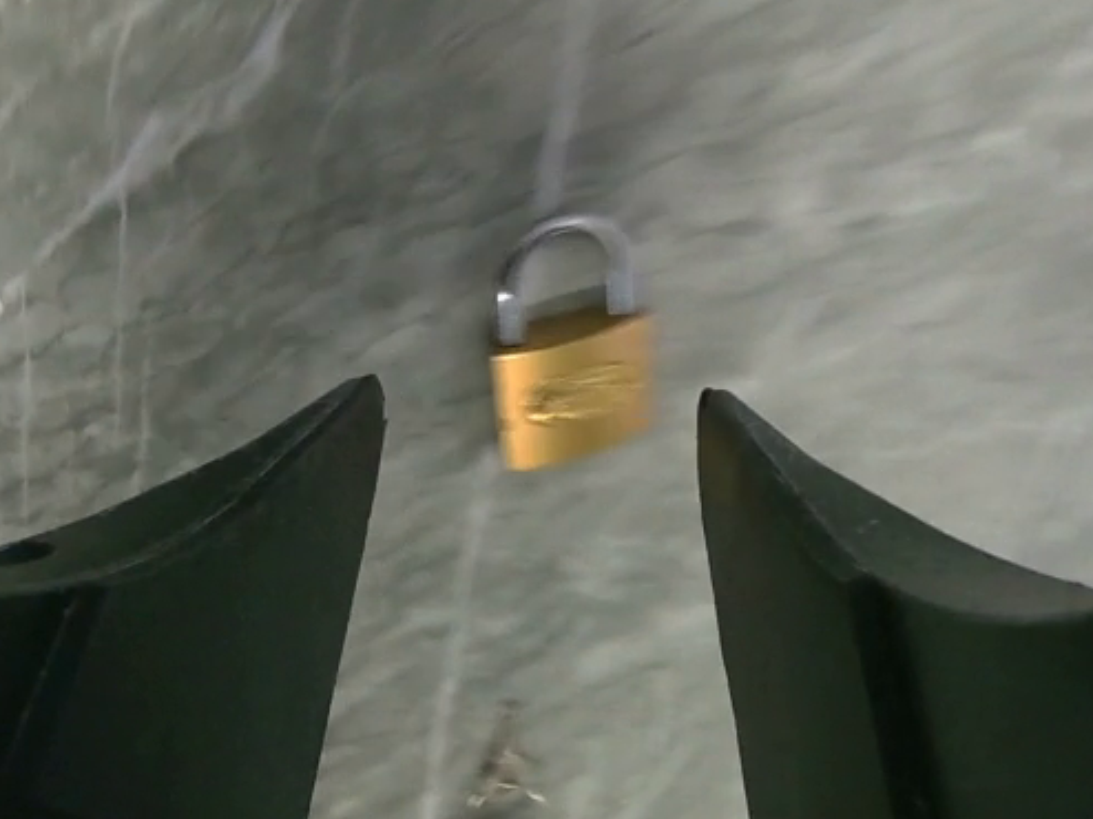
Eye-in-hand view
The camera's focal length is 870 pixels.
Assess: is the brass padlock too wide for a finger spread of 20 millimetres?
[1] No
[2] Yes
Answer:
[2]
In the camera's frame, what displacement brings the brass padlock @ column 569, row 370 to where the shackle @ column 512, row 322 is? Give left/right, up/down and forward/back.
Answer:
13 millimetres left, 11 millimetres up, 1 millimetre forward
